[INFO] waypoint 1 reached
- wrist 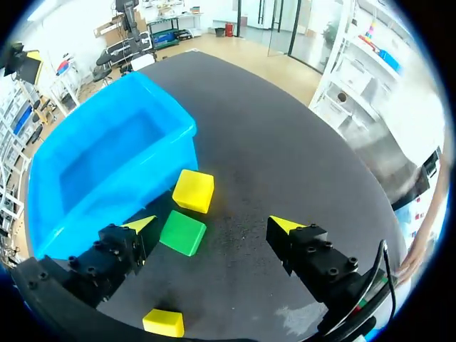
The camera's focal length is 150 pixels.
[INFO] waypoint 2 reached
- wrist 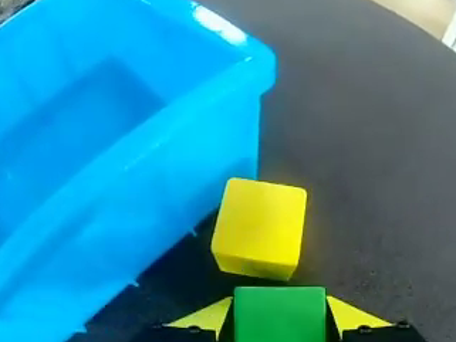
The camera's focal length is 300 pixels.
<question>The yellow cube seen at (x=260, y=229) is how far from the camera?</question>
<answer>about 9.8cm</answer>
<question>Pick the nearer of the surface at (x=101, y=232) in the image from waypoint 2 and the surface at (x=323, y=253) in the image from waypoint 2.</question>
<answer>the surface at (x=101, y=232) in the image from waypoint 2</answer>
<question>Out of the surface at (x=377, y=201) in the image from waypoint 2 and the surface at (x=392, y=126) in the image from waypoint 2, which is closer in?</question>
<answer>the surface at (x=377, y=201) in the image from waypoint 2</answer>
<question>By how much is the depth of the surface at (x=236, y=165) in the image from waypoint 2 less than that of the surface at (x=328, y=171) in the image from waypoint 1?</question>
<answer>3.8cm</answer>
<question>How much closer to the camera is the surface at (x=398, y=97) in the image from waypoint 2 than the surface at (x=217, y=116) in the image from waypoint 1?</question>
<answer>4.2cm</answer>
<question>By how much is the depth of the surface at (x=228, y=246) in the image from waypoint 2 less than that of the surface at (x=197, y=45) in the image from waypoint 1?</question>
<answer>207.4cm</answer>
